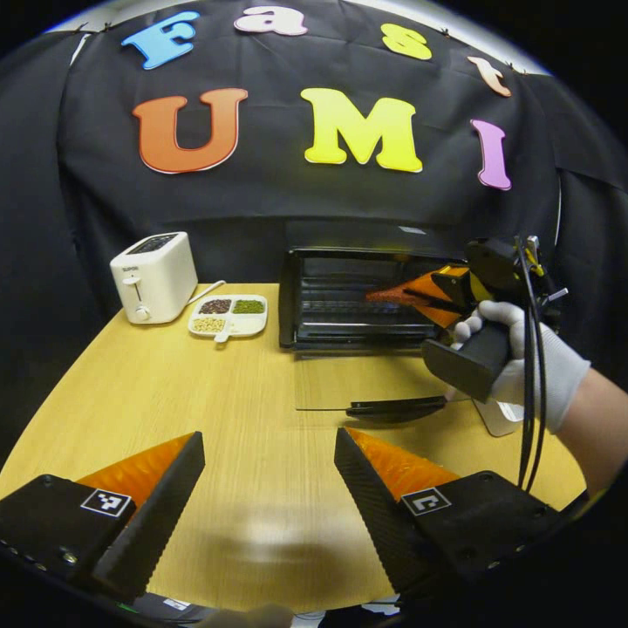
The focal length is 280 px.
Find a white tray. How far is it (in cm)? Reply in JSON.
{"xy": [242, 324], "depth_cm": 50.8}
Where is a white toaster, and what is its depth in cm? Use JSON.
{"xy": [153, 267], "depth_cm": 45.6}
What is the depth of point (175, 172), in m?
0.571
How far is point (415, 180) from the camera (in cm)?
58.2
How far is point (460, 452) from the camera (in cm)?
26.1
